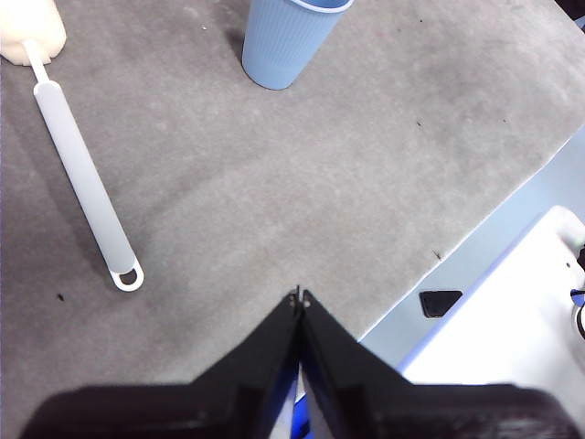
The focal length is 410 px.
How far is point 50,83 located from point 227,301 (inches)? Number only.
8.0
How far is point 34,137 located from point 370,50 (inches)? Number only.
14.4
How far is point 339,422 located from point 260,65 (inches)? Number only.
14.2
